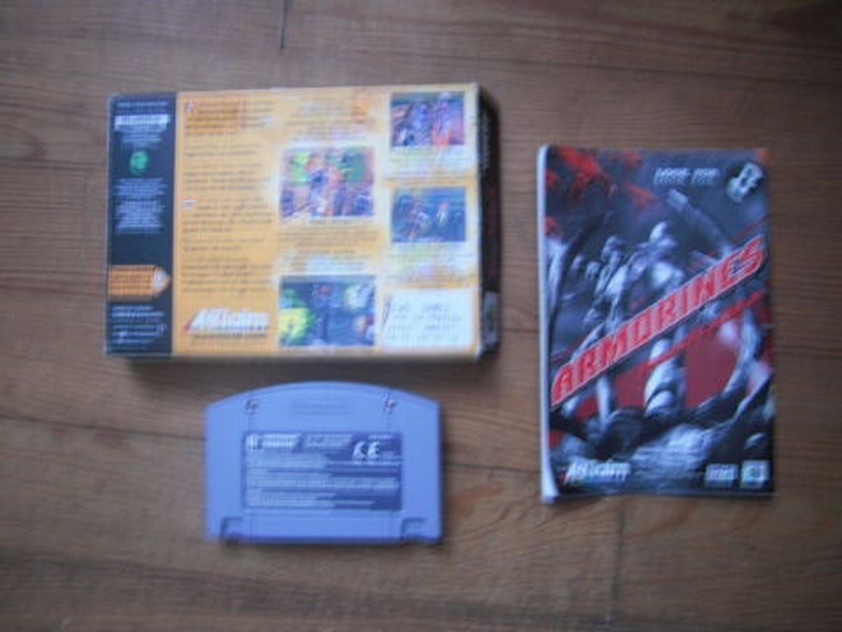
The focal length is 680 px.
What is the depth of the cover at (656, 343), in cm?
34.1
